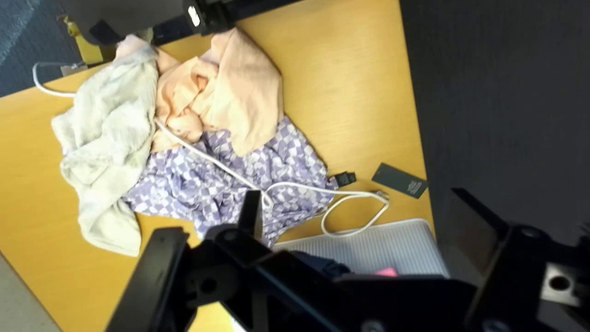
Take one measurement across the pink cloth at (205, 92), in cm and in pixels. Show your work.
Actual size ≈ 19.2 cm
Edge pixels: (156, 92), (282, 92)
Apparent size = 282 − 156 = 126 px
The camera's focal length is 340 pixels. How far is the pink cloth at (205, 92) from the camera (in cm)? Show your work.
Depth = focal length × actual size ÷ apparent size = 340 × 19.2 ÷ 126 = 51.8 cm
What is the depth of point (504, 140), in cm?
133.0
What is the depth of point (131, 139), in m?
0.540
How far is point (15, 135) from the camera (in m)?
0.611
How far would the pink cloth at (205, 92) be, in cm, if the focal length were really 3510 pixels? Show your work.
Depth = focal length × actual size ÷ apparent size = 3510 × 19.2 ÷ 126 = 534.9 cm
